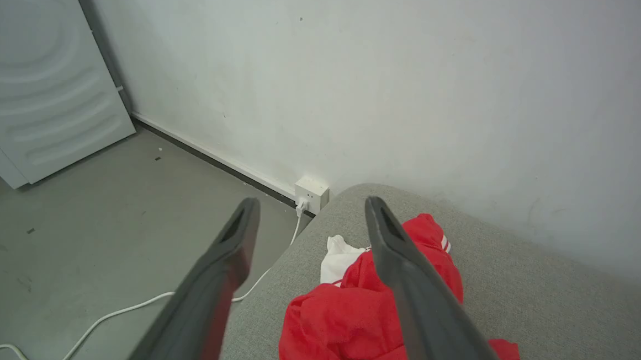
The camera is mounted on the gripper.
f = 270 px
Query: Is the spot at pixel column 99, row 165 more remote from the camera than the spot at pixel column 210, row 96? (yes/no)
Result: Yes.
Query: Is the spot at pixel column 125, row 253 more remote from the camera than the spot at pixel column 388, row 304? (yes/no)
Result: Yes.
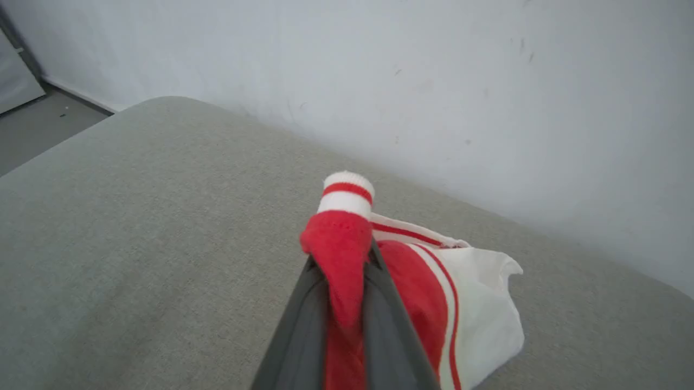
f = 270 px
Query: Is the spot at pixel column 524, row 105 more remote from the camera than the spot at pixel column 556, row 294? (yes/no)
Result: Yes.
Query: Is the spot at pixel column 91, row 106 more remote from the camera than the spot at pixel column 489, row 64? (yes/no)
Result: Yes.
